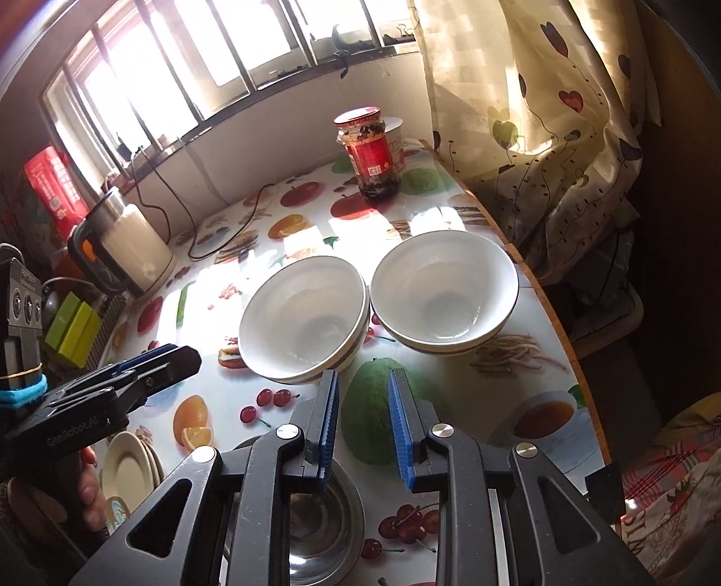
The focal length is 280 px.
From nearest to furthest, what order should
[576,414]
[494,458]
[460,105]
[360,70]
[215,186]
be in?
[494,458] → [576,414] → [460,105] → [360,70] → [215,186]

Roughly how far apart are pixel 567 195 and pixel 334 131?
48.1 cm

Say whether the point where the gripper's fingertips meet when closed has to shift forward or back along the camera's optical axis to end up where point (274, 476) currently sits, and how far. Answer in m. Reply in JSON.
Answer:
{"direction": "back", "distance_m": 0.072}

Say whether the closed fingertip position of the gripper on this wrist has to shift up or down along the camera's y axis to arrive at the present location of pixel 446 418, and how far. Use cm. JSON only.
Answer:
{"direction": "down", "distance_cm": 4.9}

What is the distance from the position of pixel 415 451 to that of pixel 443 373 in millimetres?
153

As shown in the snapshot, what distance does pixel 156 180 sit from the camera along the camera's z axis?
51.2 centimetres

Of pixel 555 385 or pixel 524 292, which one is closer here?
pixel 555 385

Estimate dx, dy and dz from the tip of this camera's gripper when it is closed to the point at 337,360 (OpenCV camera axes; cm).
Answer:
(-1.6, -0.2, 4.7)

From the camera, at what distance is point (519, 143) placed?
33.3cm

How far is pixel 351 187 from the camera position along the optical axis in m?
0.455

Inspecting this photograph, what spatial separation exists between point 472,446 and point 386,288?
165mm

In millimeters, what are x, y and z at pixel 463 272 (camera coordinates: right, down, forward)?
(87, -28, 222)

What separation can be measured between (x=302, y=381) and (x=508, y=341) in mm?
169

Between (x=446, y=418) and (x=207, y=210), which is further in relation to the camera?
(x=207, y=210)

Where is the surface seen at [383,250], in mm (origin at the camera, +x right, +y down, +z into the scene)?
(27, -67, 326)

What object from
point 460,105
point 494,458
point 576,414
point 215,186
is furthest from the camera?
point 215,186

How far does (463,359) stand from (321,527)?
0.180 m

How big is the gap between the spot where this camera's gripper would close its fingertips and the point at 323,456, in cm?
5.9

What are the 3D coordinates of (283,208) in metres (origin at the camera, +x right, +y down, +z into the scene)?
(-0.145, -0.183, 0.484)

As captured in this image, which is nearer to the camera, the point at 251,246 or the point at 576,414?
the point at 576,414

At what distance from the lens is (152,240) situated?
1.503 feet

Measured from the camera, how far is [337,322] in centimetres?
24.0

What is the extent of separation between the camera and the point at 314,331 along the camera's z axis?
0.249m

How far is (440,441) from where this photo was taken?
0.233 feet

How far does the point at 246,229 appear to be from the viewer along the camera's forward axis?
484 millimetres

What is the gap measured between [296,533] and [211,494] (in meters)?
0.177

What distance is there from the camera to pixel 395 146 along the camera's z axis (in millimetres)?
403
